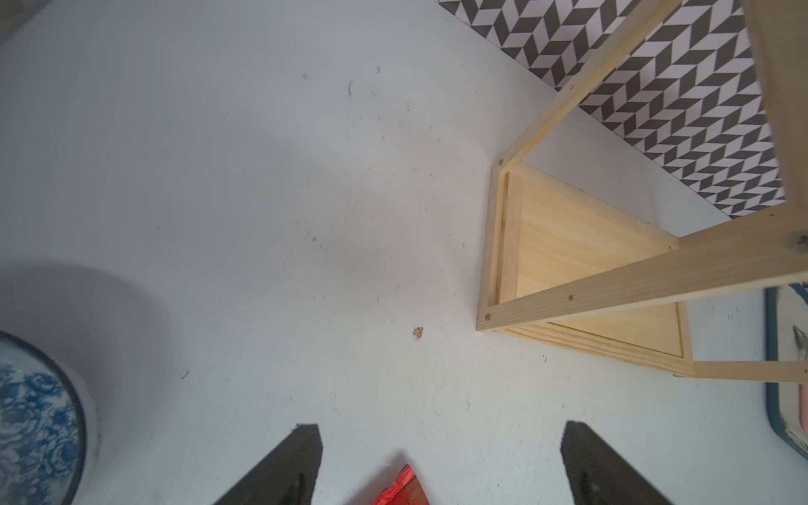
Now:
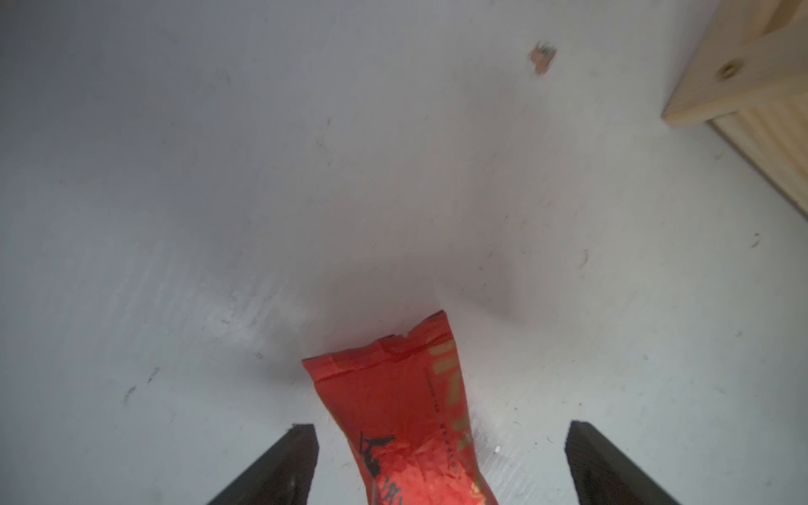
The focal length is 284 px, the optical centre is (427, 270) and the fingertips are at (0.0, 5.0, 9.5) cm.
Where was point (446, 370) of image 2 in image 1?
[416, 497]
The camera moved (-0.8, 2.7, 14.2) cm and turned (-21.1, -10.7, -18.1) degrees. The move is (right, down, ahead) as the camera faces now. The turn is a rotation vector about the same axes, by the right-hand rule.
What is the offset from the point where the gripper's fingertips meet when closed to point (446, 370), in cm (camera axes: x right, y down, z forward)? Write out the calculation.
In image 1: (416, 497)
Lens distortion: small, but non-square pixels can throw off triangulation
Depth by eye ≈ 11.3 cm
Right of the camera ≈ 0.7 cm
Down from the camera ≈ 3.7 cm
Offset = (right, down, depth) − fingertips = (0.7, 3.7, 11.3) − (0.0, 5.0, 9.5) = (0.7, -1.3, 1.8) cm
Is that point where the fingertips would close? no
